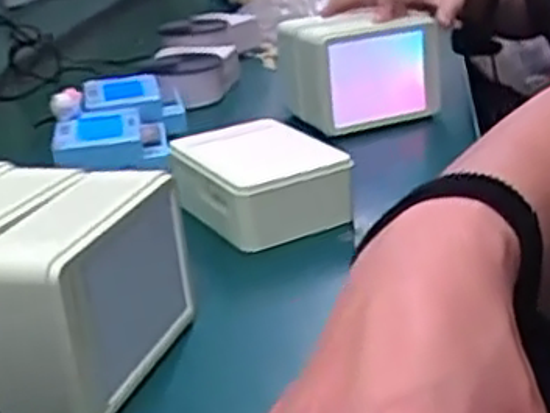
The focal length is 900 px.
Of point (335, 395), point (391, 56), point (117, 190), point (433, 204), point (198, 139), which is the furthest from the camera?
point (391, 56)

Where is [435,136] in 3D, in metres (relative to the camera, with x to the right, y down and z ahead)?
(0.165, -0.072, 0.919)

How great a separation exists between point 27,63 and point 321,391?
3.524ft

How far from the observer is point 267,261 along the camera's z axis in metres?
0.672

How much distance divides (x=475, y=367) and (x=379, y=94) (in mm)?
678

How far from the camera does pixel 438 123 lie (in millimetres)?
925

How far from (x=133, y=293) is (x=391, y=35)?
1.456 ft

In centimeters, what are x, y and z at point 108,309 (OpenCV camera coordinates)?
(-9.6, 5.9, 53.6)

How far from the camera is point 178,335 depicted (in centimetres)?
57.0

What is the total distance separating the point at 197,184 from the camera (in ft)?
2.332

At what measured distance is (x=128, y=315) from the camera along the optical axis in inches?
21.54

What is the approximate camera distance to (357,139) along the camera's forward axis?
90.0 cm

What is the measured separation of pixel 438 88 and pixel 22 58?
593 millimetres

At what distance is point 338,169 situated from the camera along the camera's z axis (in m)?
0.689

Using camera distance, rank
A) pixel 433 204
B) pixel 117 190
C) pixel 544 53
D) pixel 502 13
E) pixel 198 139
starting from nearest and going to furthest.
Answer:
pixel 433 204 < pixel 117 190 < pixel 198 139 < pixel 502 13 < pixel 544 53

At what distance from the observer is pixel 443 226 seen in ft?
0.933

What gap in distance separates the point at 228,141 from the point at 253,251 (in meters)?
0.125

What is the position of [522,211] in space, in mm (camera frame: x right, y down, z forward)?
(82, 2, 295)

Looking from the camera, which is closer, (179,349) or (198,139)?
(179,349)

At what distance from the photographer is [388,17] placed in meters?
0.903

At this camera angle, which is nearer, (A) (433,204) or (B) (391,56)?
(A) (433,204)

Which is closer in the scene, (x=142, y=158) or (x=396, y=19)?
(x=142, y=158)

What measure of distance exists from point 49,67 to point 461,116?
0.600 meters
